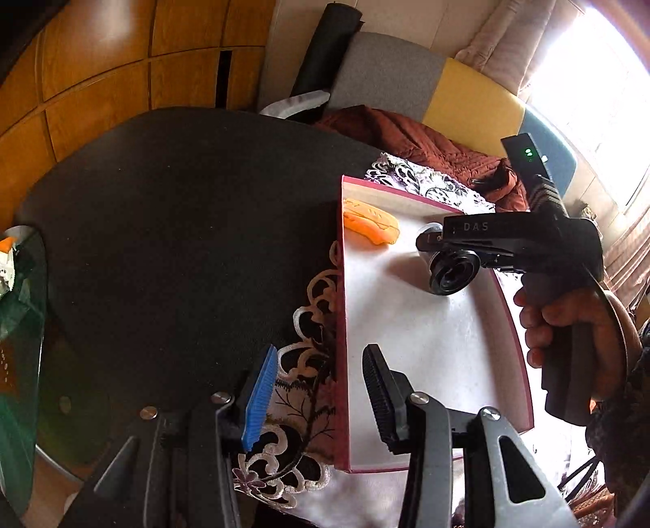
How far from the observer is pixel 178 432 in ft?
0.203

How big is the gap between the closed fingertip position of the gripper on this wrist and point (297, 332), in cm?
5.4

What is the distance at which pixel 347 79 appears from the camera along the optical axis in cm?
72.2

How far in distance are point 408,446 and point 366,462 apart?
0.326ft

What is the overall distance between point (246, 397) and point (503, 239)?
0.167 metres

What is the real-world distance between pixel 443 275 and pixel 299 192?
7.56 inches

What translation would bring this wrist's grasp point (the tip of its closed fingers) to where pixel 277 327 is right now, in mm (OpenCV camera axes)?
(-31, -1, 55)

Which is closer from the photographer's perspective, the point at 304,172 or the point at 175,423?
the point at 175,423

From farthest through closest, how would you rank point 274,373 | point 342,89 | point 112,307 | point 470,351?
point 342,89, point 470,351, point 112,307, point 274,373

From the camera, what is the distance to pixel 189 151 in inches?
12.57

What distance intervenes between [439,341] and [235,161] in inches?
13.58

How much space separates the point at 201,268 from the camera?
202 millimetres

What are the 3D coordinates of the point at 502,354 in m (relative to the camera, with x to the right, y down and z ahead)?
(0.191, 0.074, 0.202)

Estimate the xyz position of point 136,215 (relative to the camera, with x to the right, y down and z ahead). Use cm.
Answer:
(-21.1, -7.8, 22.4)

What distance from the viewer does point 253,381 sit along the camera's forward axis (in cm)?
8.8

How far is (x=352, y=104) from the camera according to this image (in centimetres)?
78.0

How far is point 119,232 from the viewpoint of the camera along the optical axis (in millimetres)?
206

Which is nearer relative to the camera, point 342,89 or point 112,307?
point 112,307

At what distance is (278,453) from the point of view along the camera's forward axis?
13.2 centimetres

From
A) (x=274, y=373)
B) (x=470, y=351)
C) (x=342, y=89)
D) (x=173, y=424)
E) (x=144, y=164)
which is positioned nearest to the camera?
(x=173, y=424)

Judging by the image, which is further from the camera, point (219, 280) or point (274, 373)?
point (219, 280)

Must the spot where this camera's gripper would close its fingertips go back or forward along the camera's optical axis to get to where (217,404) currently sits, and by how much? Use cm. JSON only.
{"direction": "back", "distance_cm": 5.9}

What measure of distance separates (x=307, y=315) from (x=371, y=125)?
693 millimetres

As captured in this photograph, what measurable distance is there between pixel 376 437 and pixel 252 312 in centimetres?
13.1

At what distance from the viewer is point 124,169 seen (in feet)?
0.894

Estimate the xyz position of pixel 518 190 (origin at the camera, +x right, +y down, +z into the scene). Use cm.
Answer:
(61.8, -29.0, 55.1)

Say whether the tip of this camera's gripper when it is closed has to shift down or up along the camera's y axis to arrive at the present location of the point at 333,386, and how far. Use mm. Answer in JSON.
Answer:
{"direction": "down", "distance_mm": 38}
